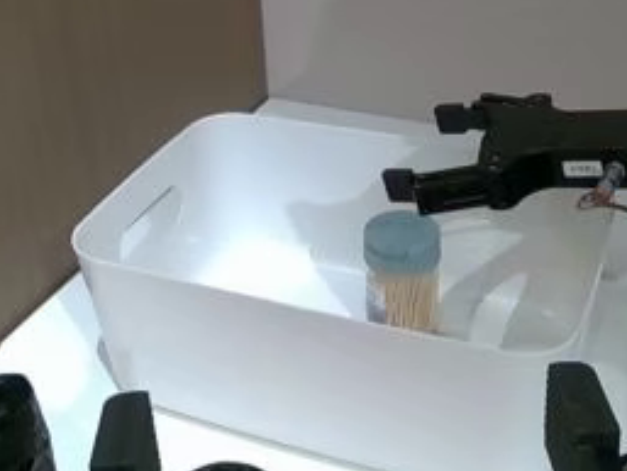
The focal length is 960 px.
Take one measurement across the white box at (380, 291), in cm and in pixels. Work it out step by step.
True size ~ 32.7 cm
Edges: (88, 216), (577, 343)
Size in the image = sqrt((577 - 88)**2 + (343 - 216)**2) = 505 px
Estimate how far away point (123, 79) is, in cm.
74.6
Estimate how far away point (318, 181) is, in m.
0.692
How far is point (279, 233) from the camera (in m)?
0.723
